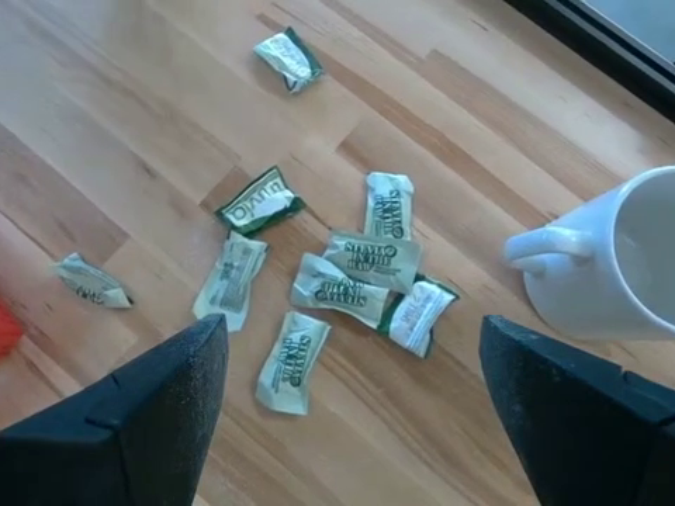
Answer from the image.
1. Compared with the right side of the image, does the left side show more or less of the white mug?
Less.
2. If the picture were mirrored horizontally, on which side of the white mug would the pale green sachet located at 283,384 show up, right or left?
Right.
